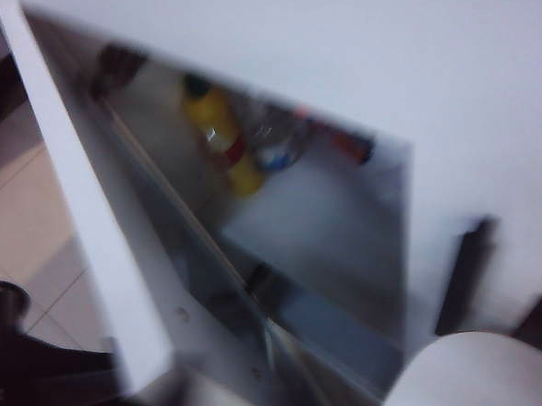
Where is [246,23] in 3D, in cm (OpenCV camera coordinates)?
(-1.0, -7.6, 17.8)

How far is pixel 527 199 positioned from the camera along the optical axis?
0.510 feet

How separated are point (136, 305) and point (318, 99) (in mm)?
114

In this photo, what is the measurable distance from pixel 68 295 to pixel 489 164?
1.206m

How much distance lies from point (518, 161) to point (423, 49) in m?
0.052

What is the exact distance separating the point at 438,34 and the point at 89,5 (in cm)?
21.4

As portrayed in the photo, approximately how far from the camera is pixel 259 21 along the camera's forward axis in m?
0.172

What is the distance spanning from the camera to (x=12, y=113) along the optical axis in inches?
66.90

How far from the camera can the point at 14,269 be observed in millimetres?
1244

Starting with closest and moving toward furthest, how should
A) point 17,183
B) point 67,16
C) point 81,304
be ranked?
point 67,16
point 81,304
point 17,183

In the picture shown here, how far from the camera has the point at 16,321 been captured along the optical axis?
0.232 metres

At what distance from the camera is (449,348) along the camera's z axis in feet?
0.786

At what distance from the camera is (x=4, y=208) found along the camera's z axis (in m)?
1.403

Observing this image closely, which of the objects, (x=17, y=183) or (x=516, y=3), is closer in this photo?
(x=516, y=3)

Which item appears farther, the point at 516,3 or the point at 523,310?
the point at 523,310

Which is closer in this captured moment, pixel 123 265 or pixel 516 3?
pixel 516 3

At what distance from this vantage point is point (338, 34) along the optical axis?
0.499ft

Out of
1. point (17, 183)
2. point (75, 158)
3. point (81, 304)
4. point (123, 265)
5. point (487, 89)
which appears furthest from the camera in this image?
point (17, 183)

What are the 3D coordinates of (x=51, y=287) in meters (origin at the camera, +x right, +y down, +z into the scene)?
(-0.608, 0.234, 1.181)

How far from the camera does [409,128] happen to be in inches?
6.55

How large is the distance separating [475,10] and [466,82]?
0.081 ft

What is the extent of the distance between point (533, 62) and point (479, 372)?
17.7cm

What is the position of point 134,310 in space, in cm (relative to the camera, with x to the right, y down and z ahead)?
(-4.6, 3.6, 14.2)
